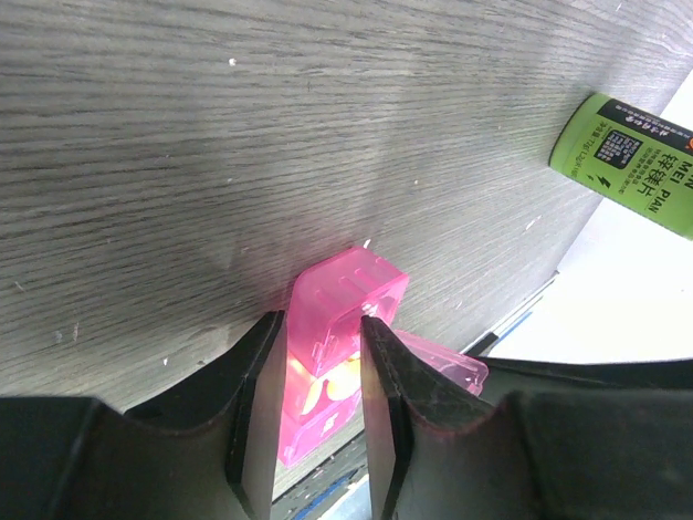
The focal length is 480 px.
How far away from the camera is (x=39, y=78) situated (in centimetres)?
6.5

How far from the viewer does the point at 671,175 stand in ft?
0.815

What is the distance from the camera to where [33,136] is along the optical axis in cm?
6.9

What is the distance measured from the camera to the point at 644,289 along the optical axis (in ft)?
2.055

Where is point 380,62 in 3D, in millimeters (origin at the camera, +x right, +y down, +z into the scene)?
(8, -50, 120)

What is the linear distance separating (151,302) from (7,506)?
0.083 m

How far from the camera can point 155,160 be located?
0.287 feet

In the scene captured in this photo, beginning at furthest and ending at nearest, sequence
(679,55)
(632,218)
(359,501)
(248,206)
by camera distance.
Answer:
(632,218)
(359,501)
(679,55)
(248,206)

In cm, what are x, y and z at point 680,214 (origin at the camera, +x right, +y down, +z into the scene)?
(17.2, -2.4, 25.1)

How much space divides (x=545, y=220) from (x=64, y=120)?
1.275 feet

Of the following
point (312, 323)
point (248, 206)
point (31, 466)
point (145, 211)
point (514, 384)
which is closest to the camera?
point (31, 466)

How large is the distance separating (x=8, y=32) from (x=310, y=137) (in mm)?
67

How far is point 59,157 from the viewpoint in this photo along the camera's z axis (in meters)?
0.073

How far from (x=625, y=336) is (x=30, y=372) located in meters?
0.720

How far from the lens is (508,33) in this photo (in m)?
0.161

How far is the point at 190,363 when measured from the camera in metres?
0.134

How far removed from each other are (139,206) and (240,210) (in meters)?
0.027

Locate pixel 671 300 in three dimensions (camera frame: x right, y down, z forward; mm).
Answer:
(406, 51, 609)

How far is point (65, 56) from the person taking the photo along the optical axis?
2.61 inches

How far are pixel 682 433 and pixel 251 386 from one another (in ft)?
0.219

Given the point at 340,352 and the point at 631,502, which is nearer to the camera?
the point at 631,502

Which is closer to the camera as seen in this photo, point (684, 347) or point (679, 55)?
point (679, 55)
